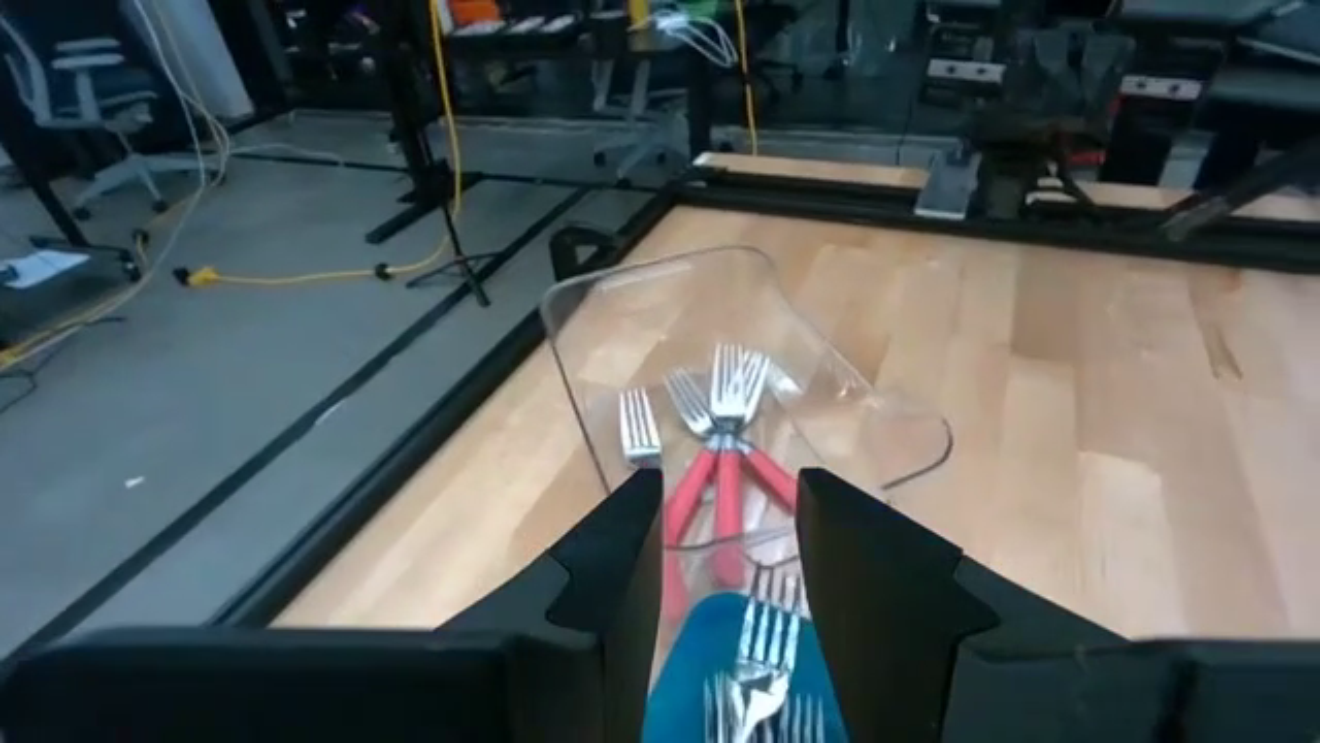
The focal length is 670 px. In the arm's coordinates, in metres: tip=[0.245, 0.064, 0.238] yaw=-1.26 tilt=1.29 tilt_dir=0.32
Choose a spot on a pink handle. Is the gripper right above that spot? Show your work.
Pink handle: pixel (780, 483)
Going straight down, the gripper lands: below the picture
Gap right in the picture: about 0.049 m
Gap up in the picture: about 0.231 m
Picture right, in the arm's axes = (cos(yaw), sin(yaw)) = (cos(-1.26), sin(-1.26)) = (0.306, -0.952)
Picture up, in the arm's axes = (-sin(yaw), cos(yaw)) = (0.952, 0.306)
Move = gap right * picture right + gap up * picture up = 0.049 * (0.306, -0.952) + 0.231 * (0.952, 0.306) = (0.235, 0.024) m
Goal = tip + move = (0.245, 0.064) + (0.235, 0.024) = (0.480, 0.088) m
Length of the move = sqrt(0.235^2 + 0.024^2) = 0.236 m
Lined up (within 0.02 m)? 0.236 >= 0.02, so no
